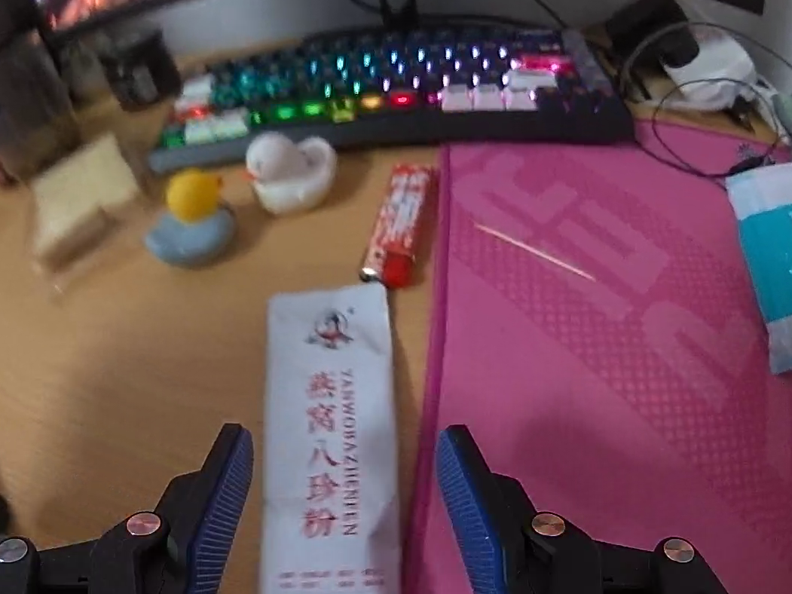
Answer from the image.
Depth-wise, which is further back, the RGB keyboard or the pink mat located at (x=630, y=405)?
RGB keyboard
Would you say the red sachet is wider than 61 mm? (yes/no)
No
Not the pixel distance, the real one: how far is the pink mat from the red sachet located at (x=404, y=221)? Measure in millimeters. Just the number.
129
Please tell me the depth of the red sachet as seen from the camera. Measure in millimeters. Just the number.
213
